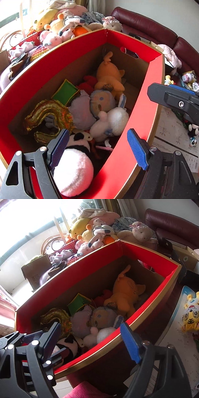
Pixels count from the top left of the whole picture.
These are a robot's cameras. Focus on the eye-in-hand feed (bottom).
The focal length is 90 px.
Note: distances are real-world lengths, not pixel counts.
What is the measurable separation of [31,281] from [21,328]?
0.903 meters

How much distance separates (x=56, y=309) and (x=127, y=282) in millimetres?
276

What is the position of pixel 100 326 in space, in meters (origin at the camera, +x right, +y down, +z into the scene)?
(0.002, 0.083, 0.269)

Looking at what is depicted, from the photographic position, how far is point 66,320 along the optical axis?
0.285m

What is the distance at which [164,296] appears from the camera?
15.4 cm

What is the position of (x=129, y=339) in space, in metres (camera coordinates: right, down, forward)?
(0.031, 0.042, 0.088)

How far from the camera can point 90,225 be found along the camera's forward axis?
0.567 meters

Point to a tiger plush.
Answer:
(192, 315)

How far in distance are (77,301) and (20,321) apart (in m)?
0.225

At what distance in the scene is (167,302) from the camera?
1.222 ft

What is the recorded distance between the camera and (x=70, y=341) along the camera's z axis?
0.807ft

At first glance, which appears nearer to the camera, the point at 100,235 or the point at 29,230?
the point at 100,235

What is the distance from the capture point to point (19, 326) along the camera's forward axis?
20.7cm

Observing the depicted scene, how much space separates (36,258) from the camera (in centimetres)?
81.7

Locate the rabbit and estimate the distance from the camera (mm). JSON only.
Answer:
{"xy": [100, 336], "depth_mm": 239}

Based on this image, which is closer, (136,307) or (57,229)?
(136,307)

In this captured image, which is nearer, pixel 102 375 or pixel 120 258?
pixel 102 375

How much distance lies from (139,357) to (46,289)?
0.997 feet

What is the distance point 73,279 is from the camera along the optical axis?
0.308 meters
